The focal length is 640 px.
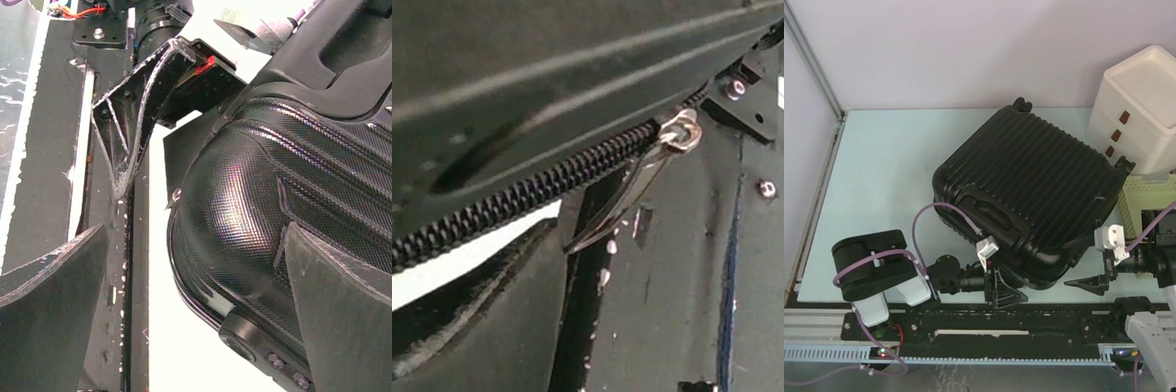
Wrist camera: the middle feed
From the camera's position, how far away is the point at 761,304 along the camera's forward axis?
0.893ft

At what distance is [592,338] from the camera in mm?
222

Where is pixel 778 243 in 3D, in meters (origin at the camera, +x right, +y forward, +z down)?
(0.092, 0.296, 0.023)

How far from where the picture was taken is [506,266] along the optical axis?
11.6cm

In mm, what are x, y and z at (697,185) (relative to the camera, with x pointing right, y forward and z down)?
(50, 285, -5)

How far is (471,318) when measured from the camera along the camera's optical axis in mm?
93

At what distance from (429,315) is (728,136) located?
241 millimetres

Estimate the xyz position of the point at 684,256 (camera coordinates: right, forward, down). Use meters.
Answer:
(0.040, 0.262, 0.025)

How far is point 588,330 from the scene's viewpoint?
224 mm

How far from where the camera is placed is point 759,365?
0.845 feet

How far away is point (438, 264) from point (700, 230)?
0.116m

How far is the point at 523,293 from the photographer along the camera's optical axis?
112mm

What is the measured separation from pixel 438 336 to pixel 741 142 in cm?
25.2

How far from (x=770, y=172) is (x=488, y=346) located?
247 millimetres

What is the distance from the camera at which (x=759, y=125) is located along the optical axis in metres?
0.323

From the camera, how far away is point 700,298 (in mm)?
257
